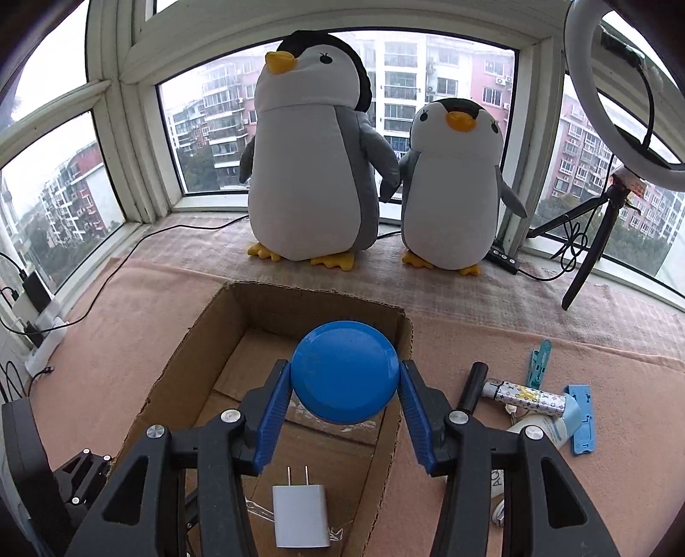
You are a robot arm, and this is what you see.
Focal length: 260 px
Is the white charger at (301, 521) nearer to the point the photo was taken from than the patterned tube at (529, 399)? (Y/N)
Y
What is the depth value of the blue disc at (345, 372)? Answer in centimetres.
11.0 centimetres
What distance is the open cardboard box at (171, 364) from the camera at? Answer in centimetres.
17.0 centimetres
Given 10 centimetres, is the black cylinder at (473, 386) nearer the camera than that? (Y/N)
N
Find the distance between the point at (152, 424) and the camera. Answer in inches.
5.7 inches
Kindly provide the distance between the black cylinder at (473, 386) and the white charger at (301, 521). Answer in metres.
0.173 metres
